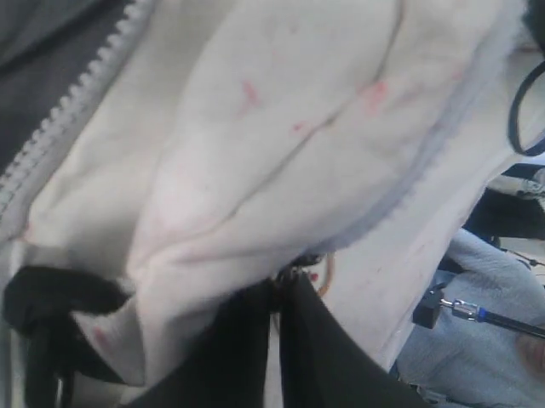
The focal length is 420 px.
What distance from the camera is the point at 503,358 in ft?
2.35

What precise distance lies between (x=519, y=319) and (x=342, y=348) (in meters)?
0.80

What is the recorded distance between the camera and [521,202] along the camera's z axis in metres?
2.65

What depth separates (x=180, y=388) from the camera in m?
0.06

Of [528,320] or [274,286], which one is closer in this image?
[274,286]

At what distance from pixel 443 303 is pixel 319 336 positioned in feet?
2.48

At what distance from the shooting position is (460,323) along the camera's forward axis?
750 millimetres

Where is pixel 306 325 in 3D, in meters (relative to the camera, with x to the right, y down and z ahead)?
(0.007, 0.029, 0.085)

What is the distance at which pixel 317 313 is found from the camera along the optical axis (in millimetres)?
91

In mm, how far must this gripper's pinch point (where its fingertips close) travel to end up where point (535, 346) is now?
769

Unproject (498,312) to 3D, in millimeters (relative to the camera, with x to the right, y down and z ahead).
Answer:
(397, 222, 740)

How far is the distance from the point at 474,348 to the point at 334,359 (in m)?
0.79

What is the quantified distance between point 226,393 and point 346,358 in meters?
0.02

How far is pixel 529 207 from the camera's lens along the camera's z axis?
2.60 meters

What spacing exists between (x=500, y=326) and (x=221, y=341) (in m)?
0.79

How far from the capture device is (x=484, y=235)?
8.114 feet

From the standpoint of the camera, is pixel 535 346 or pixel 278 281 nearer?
pixel 278 281

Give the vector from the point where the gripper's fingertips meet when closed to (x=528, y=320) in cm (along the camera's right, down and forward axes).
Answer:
(43.9, 20.1, 60.7)

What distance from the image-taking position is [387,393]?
0.210 feet

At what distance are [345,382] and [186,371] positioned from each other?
26 millimetres

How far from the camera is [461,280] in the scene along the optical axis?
81.8 cm

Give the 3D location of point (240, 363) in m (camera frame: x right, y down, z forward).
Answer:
(-0.005, 0.031, 0.073)

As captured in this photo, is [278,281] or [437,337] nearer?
[278,281]
